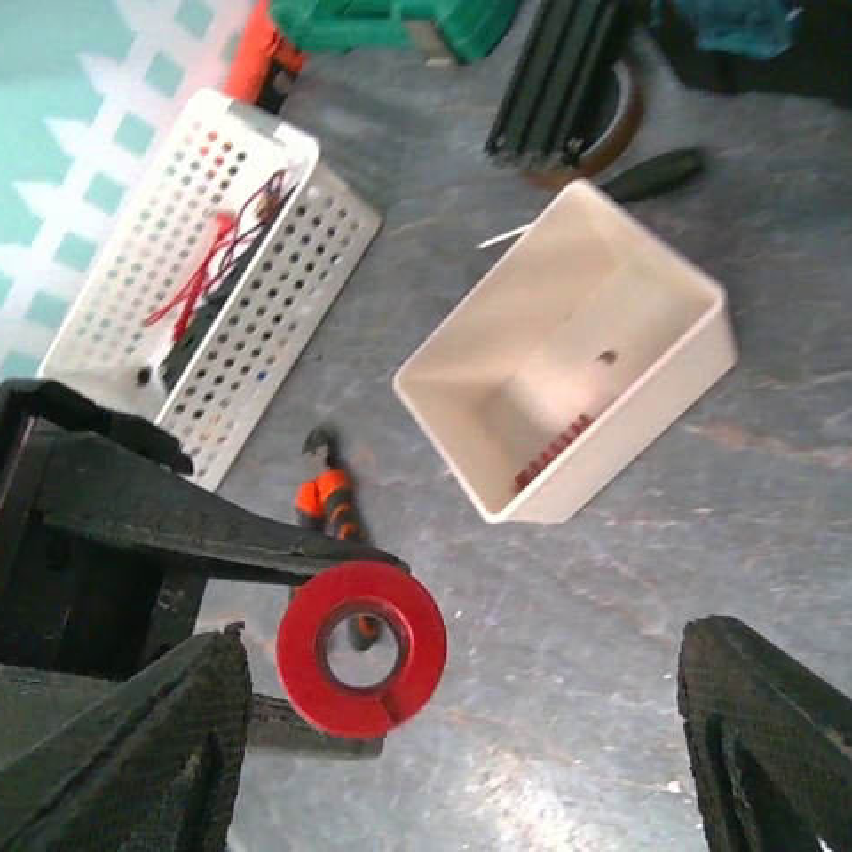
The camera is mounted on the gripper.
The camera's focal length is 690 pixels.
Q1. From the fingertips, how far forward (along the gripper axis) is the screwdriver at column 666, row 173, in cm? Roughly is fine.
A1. approx. 33 centimetres

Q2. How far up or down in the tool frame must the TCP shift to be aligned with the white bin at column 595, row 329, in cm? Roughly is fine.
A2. down: 6 centimetres

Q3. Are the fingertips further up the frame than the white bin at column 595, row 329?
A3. no

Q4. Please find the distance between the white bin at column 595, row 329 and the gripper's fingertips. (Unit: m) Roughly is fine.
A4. approx. 0.32 metres

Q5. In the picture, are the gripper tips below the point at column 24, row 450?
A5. yes

